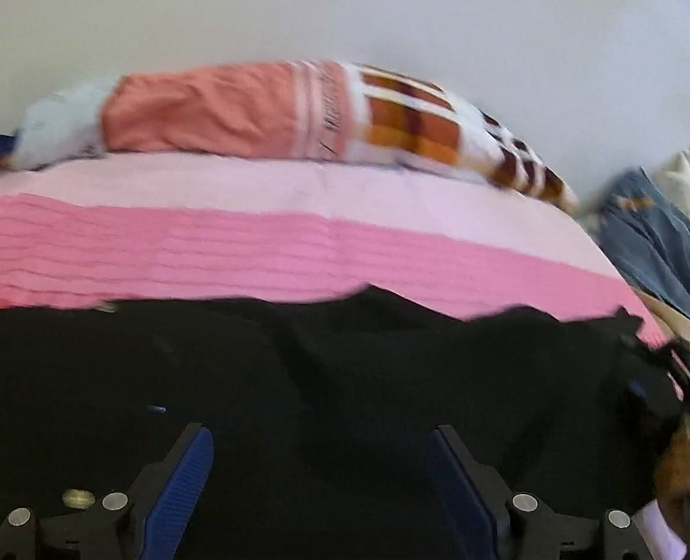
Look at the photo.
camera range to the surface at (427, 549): 160 mm
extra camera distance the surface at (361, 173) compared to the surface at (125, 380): 336 mm
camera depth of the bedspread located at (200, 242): 315 mm
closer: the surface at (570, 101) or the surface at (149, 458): The surface at (149, 458)
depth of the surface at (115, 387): 160 mm
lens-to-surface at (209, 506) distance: 146 mm
